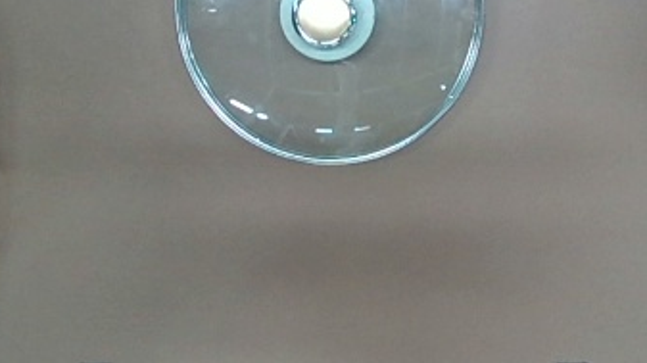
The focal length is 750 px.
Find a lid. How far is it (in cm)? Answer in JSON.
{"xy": [329, 4], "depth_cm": 52.7}
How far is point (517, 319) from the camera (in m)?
0.62
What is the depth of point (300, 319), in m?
0.62
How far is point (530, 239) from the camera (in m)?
0.61
